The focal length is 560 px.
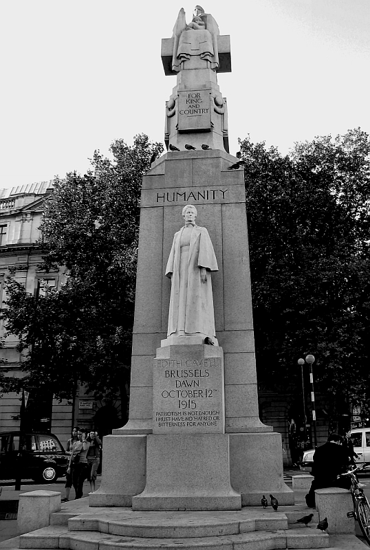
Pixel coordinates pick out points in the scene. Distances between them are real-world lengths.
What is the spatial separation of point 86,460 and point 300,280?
13447 millimetres

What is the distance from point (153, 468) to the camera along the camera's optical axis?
9031mm

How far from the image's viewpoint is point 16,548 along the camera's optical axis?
24.6ft

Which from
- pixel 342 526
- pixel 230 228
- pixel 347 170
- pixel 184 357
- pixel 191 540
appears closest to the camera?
pixel 191 540

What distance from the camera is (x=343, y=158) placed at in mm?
27422

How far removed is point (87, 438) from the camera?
16.8 meters

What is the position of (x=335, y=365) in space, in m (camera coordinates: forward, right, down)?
(23.47, 6.36, 3.81)

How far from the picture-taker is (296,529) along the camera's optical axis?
7.69 meters

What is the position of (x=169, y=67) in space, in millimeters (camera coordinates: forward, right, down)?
(14062, -391, -5256)

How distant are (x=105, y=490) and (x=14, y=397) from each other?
27.9m

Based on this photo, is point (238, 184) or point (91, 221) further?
point (91, 221)

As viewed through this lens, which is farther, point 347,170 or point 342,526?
point 347,170

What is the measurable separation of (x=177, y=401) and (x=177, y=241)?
3.07m

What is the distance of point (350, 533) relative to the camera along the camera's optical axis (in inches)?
322

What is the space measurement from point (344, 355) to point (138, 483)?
55.9ft

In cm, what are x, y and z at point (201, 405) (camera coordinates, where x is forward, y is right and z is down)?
(948, 29, 222)

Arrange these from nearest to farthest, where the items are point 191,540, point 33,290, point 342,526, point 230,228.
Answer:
point 191,540 → point 342,526 → point 230,228 → point 33,290

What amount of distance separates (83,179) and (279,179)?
10586mm

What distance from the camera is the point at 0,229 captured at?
132 ft

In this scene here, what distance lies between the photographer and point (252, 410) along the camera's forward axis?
10227 mm

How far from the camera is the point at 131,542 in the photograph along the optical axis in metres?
6.76

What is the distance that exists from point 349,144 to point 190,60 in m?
17.1

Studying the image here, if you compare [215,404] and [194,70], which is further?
[194,70]
